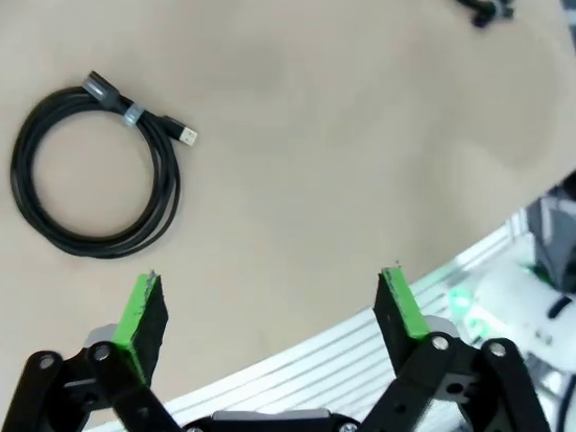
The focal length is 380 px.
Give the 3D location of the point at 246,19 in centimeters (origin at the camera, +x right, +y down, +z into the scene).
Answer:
(-3.6, -17.6, 30.7)

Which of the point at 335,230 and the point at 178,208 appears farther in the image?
the point at 335,230

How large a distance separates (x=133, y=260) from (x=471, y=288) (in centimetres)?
57.1

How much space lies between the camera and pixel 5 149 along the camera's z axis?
26.6 cm

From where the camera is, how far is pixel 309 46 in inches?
12.92

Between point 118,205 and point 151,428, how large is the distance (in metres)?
0.272

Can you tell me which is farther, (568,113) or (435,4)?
(568,113)

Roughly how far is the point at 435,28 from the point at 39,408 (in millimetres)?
450

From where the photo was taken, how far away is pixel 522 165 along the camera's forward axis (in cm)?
43.9

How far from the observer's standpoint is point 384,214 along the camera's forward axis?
1.271 ft

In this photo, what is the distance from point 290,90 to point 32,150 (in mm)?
238

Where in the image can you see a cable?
(26, 178)

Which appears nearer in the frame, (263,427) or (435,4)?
(263,427)

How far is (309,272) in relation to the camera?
37.6cm

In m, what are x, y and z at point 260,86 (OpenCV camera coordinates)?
(-0.024, -0.116, 0.323)

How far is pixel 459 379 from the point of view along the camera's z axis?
9.5cm

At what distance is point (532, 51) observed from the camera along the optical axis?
414mm

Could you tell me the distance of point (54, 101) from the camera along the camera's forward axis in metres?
0.265
